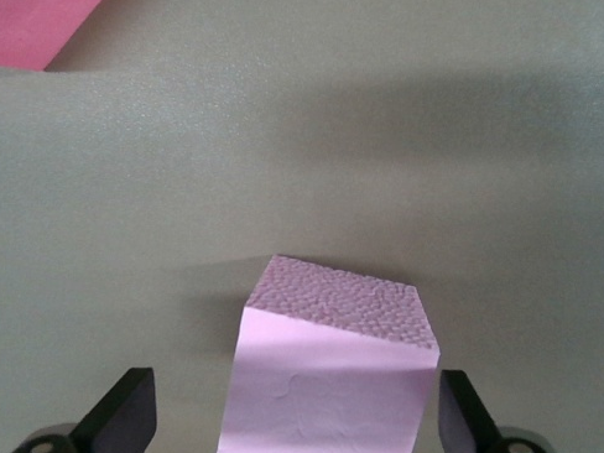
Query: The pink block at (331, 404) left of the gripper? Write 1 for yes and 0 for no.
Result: 0
